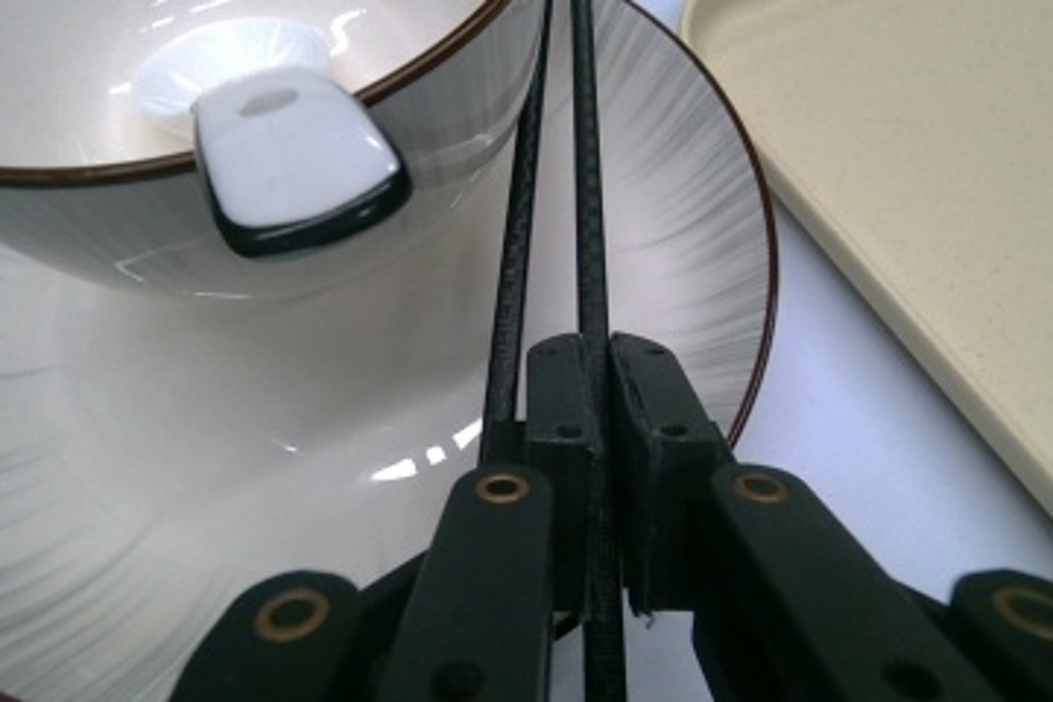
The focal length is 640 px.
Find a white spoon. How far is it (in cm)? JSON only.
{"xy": [291, 162], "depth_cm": 5.8}
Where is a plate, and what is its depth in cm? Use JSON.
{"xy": [97, 484], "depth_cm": 12.3}
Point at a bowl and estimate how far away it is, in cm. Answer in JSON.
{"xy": [89, 191], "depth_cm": 7.5}
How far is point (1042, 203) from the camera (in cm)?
15.8
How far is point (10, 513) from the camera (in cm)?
11.5
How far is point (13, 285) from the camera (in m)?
0.140
